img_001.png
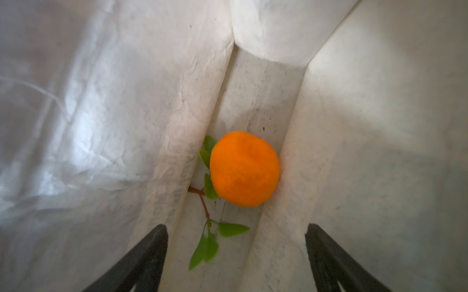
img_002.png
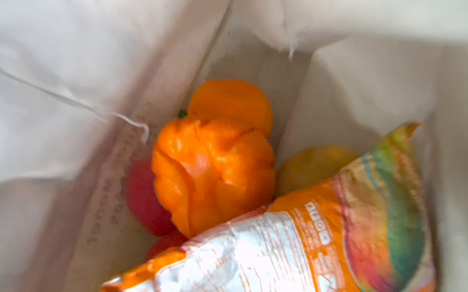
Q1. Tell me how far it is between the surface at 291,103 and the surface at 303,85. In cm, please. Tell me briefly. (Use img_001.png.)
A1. approx 2.0 cm

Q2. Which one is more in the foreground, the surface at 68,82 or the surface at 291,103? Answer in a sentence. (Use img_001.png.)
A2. That's the surface at 68,82.

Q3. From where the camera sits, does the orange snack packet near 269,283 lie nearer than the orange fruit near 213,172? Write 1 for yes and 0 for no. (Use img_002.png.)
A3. 1

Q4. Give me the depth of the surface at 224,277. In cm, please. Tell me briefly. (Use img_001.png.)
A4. Roughly 19.8 cm.

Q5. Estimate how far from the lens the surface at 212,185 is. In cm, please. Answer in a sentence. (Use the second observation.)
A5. The depth is 18.7 cm.

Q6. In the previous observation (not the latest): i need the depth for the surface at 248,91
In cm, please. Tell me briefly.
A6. 18.3 cm.

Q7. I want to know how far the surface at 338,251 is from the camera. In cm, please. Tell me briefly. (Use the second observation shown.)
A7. Estimated at 15.9 cm.

